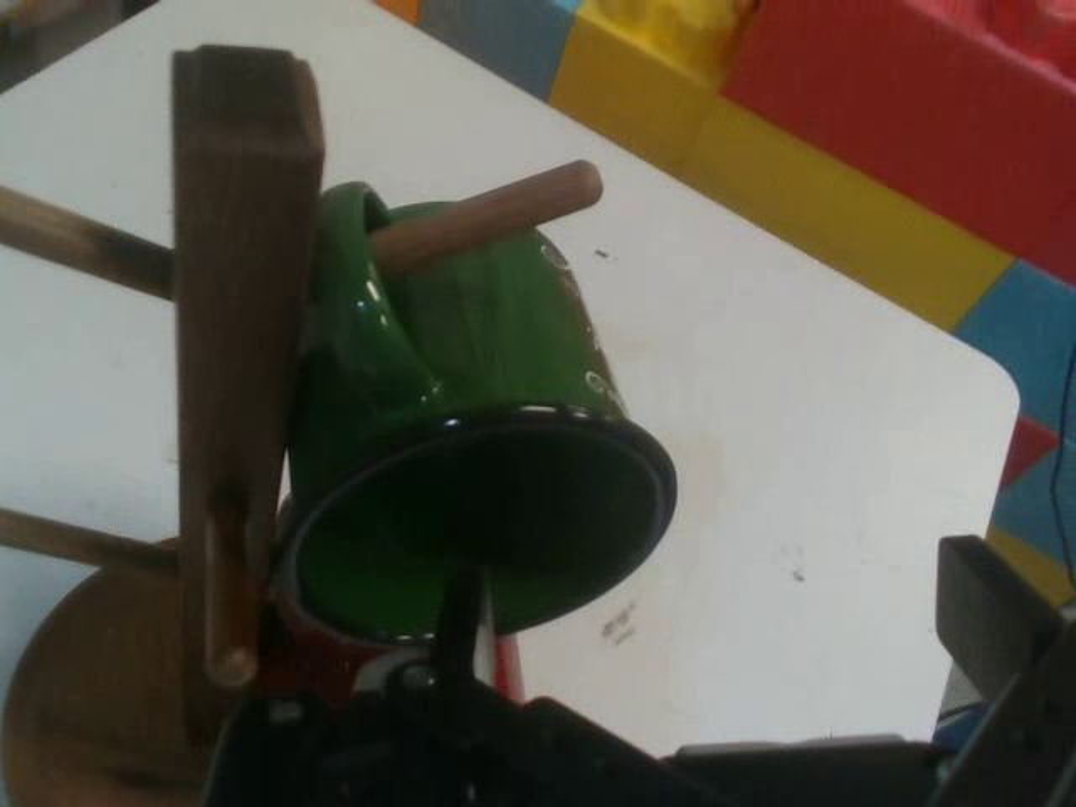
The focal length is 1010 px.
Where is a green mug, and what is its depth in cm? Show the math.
Position in the image: (458, 429)
Edges: (295, 404), (664, 452)
Span in the image = sqrt((664 - 295)^2 + (452 - 404)^2) = 372 px
True span: about 8.2 cm
Depth = focal length * true span / span in the image = 1010 * 8.2 / 372 = 22.3 cm
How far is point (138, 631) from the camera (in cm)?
40.2
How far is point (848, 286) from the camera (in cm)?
66.9
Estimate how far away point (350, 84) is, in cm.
64.7
